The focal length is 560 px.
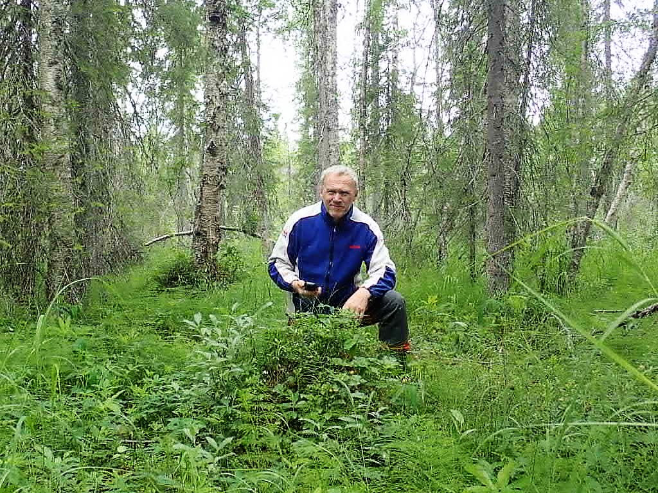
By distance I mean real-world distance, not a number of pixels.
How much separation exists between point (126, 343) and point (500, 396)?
265cm

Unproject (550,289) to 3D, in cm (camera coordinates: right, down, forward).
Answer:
(214, 41, 543)

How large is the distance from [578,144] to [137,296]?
5.25m

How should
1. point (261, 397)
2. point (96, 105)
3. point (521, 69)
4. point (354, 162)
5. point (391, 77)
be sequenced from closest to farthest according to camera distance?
point (261, 397) < point (521, 69) < point (96, 105) < point (391, 77) < point (354, 162)

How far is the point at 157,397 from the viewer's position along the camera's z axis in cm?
297

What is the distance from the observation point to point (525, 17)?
17.4ft

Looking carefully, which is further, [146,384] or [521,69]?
[521,69]

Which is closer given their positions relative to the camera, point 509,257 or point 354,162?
point 509,257

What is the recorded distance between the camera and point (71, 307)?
5.08 meters

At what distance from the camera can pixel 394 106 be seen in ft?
38.2

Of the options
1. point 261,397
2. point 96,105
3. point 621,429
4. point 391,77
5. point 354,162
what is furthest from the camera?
point 354,162

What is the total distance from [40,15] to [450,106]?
4.18 m

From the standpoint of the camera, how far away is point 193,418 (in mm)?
2709

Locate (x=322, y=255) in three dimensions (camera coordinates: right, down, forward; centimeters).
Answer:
(-5, 7, 418)

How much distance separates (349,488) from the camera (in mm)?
2041

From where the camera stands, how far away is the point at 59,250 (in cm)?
539

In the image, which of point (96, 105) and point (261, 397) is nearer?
point (261, 397)

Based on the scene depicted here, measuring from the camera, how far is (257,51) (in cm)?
1905

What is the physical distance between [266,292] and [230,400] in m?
3.85

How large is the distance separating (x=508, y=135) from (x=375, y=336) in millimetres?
2487

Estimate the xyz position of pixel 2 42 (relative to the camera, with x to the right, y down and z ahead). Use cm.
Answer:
(-328, -205, 564)

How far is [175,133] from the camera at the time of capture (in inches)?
405

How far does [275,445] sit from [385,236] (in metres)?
5.22
